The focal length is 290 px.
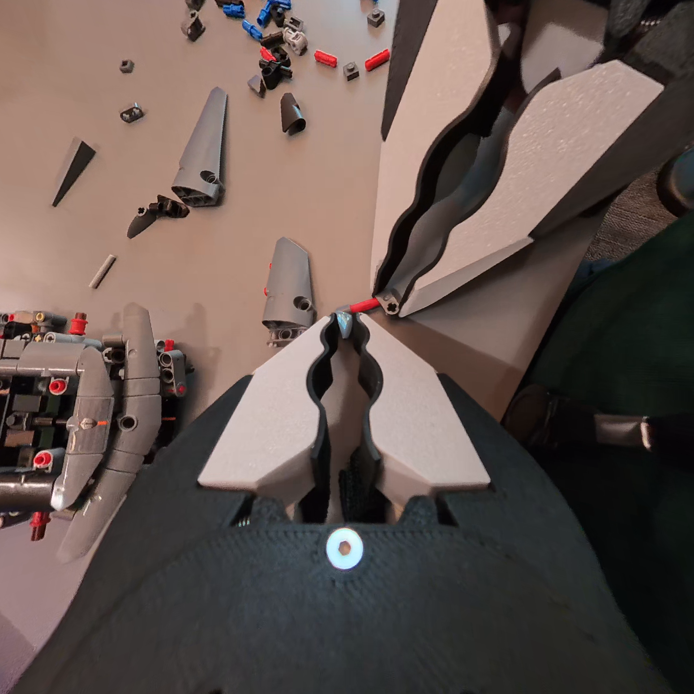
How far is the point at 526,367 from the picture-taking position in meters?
0.137

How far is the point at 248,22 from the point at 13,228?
0.710 ft

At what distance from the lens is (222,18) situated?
0.671 ft

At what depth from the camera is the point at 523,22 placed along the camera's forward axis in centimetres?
9.0

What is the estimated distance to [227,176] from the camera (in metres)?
0.182

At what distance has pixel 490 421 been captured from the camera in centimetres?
7.8

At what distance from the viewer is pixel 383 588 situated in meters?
0.045

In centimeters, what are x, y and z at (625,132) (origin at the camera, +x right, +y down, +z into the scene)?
(7.2, -5.5, 7.5)

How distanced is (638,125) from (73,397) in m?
0.250

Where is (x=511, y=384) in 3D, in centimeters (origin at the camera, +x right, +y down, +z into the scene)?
(7.7, 1.8, 13.7)

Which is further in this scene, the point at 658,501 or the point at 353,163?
the point at 353,163

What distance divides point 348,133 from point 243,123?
7.1 centimetres

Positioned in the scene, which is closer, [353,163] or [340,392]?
[340,392]

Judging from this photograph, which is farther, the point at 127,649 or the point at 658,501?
the point at 658,501

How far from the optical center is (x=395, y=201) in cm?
11.7

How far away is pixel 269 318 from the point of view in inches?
5.66

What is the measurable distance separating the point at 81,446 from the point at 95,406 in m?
0.017

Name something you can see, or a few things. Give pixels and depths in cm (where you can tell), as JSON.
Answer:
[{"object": "partly built grey model", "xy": [94, 413], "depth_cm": 12.6}, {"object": "short red axle", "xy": [363, 306]}]
